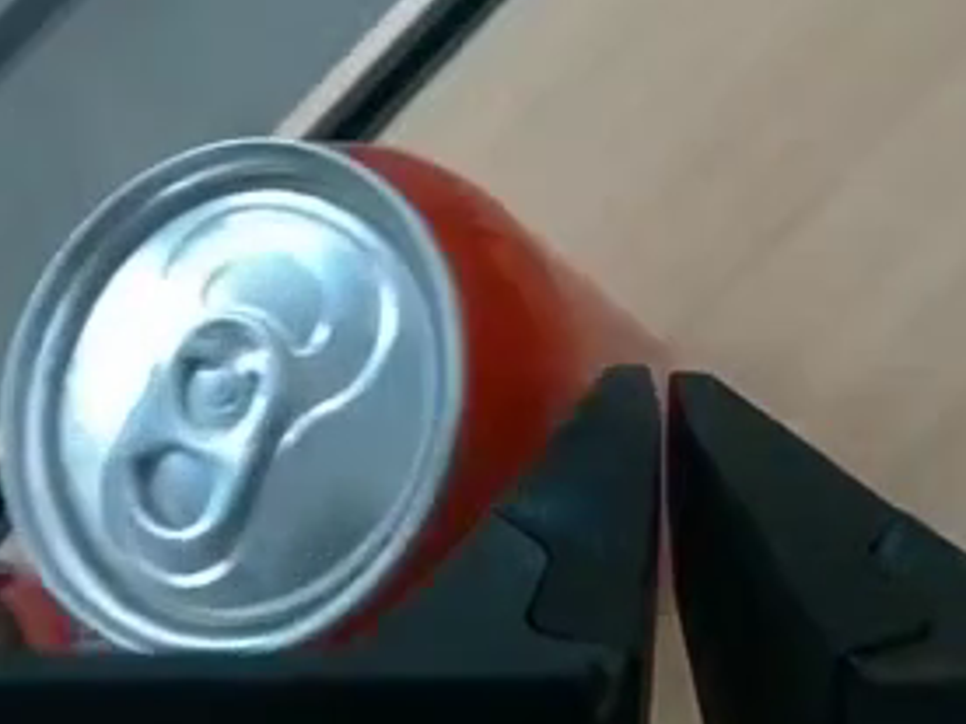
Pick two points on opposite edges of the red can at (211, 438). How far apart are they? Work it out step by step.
Actual size ≈ 6.1 cm
Opposite edges: (50, 585), (482, 192)
Size in pixels = √((482 − 50)² + (585 − 192)²) = 584 px
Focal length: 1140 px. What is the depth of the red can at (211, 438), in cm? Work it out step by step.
Depth = focal length × actual size ÷ size in pixels = 1140 × 6.1 ÷ 584 = 11.9 cm
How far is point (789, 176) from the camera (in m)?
0.230
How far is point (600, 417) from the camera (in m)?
0.092
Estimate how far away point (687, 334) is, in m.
0.227
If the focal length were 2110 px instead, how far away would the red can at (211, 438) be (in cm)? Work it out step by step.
Depth = focal length × actual size ÷ size in pixels = 2110 × 6.1 ÷ 584 = 22.0 cm
